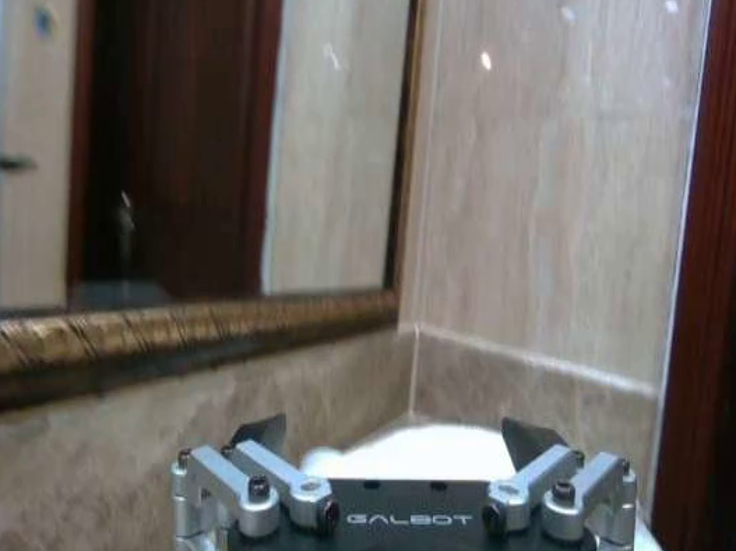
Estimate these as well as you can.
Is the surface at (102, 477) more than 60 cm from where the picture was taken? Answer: No.
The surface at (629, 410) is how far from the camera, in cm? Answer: 61.3 cm.
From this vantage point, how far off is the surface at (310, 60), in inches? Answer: 35.4 in.
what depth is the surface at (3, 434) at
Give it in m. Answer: 0.263 m.
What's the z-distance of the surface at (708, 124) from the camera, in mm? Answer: 578 mm.
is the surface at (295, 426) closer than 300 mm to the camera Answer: No.
